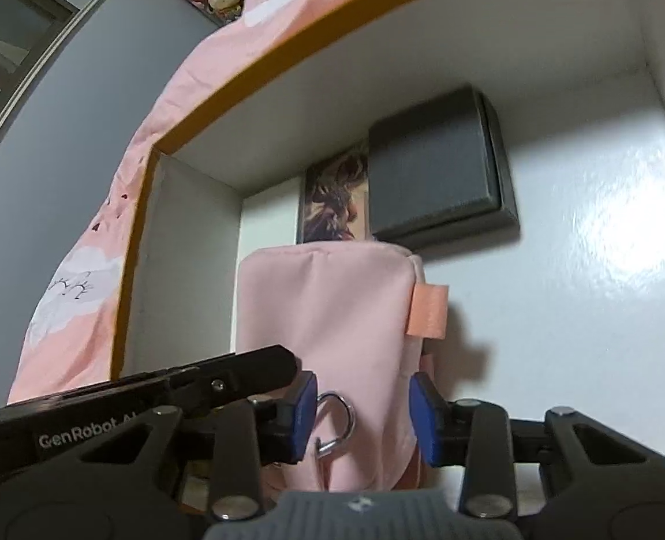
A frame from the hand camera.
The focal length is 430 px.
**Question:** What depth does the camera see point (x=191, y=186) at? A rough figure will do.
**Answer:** 29 cm

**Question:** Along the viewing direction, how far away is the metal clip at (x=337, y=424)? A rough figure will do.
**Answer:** 17 cm

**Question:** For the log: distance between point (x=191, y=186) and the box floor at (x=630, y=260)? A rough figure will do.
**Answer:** 27 cm

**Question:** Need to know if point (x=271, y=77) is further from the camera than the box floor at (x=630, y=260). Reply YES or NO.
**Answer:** YES

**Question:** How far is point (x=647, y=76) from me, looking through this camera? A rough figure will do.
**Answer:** 17 cm

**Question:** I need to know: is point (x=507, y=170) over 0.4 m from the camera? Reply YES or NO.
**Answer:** NO

